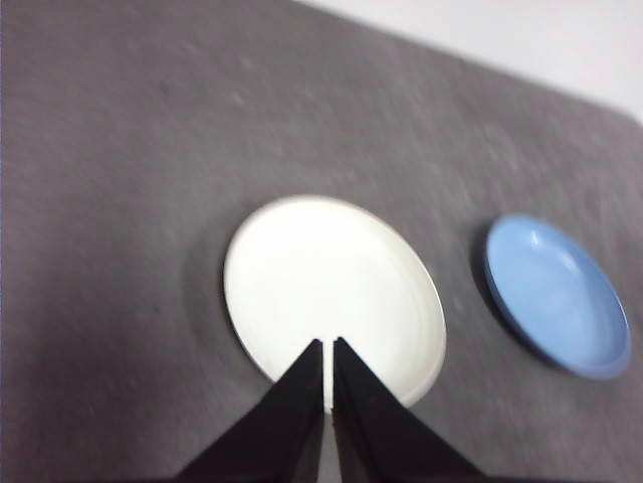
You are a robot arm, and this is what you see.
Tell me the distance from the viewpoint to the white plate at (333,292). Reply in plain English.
The range from the camera to the white plate at (333,292) is 41.0 centimeters.

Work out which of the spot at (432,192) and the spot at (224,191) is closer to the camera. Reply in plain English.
Of the spot at (432,192) and the spot at (224,191), the camera is closer to the spot at (224,191).

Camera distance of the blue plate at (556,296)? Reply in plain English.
The blue plate at (556,296) lies at roughly 54.1 centimeters from the camera.

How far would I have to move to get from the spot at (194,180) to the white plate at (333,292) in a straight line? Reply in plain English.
Measured point to point, the spot at (194,180) and the white plate at (333,292) are 16.2 centimeters apart.

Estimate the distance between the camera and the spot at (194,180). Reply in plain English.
The range from the camera to the spot at (194,180) is 41.7 centimeters.

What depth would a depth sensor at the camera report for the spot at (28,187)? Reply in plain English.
Along the camera's viewing axis, the spot at (28,187) is 34.6 centimeters out.

